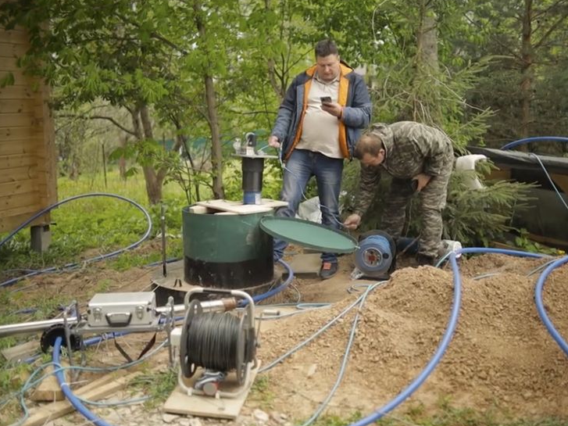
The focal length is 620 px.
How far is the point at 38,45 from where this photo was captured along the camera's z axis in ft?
18.0

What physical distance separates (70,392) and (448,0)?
479cm

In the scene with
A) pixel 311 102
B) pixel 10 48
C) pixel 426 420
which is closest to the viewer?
pixel 426 420

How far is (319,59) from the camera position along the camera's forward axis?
4.87 meters

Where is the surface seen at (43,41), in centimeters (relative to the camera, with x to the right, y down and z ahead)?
(-210, -149, 553)

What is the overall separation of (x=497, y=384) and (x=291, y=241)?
1.50 m

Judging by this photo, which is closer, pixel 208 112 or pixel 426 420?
pixel 426 420

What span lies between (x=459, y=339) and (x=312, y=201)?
2.85 meters

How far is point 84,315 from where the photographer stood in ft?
10.7

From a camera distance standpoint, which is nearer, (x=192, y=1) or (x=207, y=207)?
(x=207, y=207)

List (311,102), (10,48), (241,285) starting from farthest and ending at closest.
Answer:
1. (10,48)
2. (311,102)
3. (241,285)

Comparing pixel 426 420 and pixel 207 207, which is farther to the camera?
pixel 207 207

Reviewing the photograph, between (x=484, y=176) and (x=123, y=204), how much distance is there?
5.64 metres

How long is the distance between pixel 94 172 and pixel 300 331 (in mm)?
9551

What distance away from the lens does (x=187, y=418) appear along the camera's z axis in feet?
9.29

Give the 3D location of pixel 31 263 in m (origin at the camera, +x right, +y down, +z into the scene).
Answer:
(-2.39, 0.48, 6.01)

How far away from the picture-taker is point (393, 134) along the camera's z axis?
473 centimetres

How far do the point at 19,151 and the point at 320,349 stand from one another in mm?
4400

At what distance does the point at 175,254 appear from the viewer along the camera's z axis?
20.1 feet

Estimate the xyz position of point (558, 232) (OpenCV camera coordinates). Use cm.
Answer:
(255, 18, 570)

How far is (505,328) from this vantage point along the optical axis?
3.39 m

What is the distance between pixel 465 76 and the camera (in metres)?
5.74

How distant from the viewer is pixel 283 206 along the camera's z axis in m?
4.71
